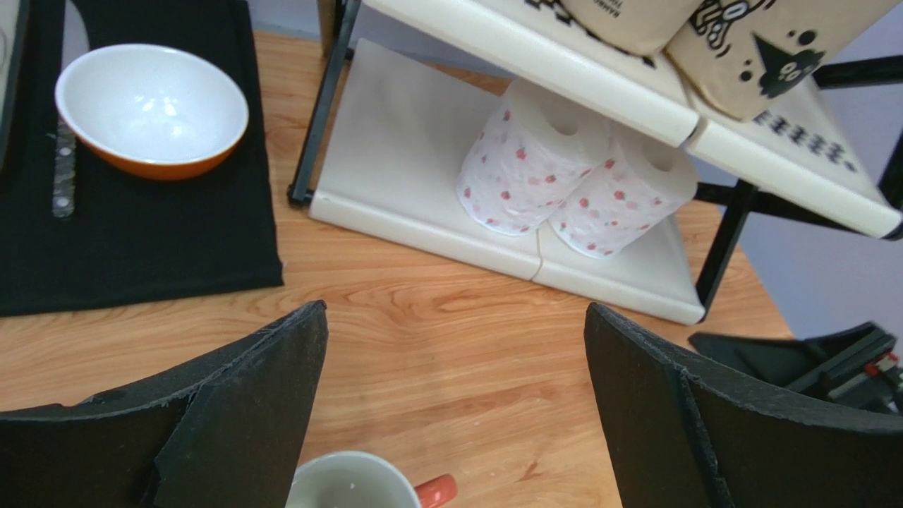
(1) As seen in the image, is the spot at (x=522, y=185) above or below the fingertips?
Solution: above
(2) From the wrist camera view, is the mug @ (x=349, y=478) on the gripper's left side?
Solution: yes
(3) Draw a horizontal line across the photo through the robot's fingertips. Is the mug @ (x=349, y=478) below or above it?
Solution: below
